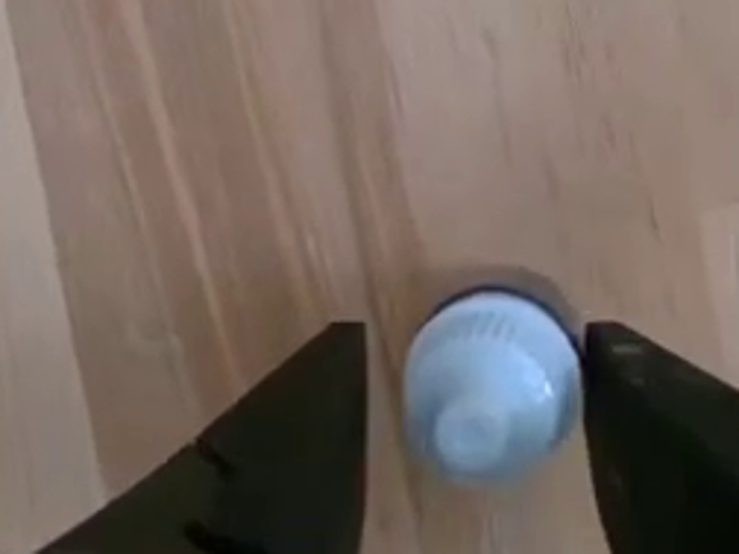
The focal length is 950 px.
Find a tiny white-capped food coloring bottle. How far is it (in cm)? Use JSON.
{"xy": [488, 385], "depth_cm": 9.0}
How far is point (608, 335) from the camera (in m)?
0.100
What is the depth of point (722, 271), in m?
0.121
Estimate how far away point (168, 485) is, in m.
0.067
